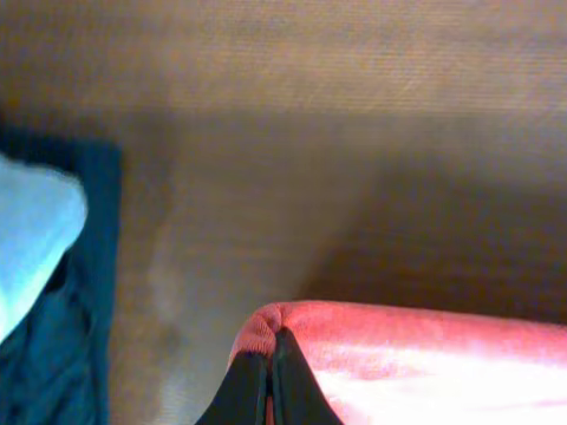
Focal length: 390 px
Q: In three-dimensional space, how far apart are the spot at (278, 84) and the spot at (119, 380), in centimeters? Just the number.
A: 19
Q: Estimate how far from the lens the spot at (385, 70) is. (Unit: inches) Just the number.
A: 8
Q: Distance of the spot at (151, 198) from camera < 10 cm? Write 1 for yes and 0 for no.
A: 0
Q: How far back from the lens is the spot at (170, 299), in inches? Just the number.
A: 8
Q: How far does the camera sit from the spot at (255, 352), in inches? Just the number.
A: 3
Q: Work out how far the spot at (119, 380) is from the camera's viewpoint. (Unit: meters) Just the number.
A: 0.21
